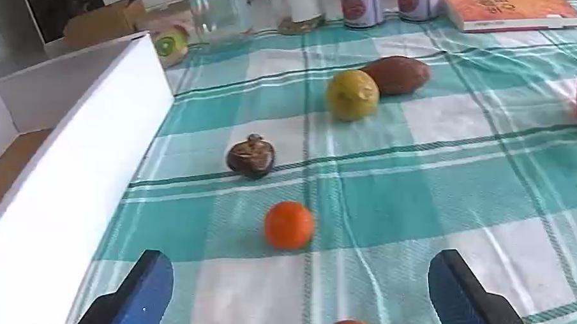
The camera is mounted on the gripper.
Q1. After a top-bottom mirror of this image, would the book sit in the left or right half?
A1. Right

Q2. If you swept your eyes up from the bottom edge of the picture, which of the book or the tangerine seen at (x=286, y=222) would you come to first?
A2. The tangerine

Q3. Under the convention that brightness falls off with distance from the lens in a depth image, which object shows up more dimly, the book or the tangerine seen at (x=286, y=222)?
A3. The book

Q4. Excluding the object nearer the left edge of the view, which one remains, the book or the yellow-green fruit seen at (x=354, y=95)?
A4. The book

Q5. One statement says the box seen at (x=120, y=18) is right of the image centre; another says it is left. Which should be rejected, the second or the first?
A5. The first

